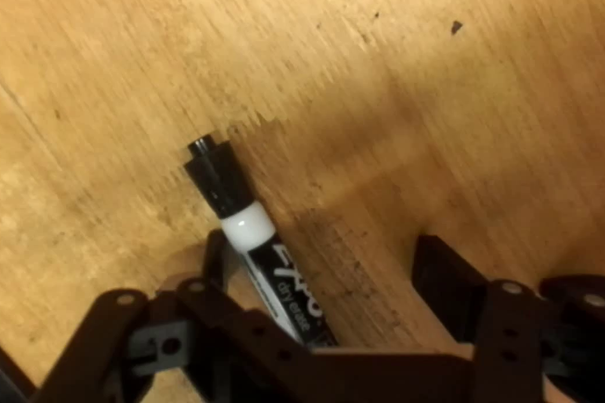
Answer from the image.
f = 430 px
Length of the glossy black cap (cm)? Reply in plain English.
around 2.9 centimetres

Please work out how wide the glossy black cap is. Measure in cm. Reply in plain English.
1.6 centimetres

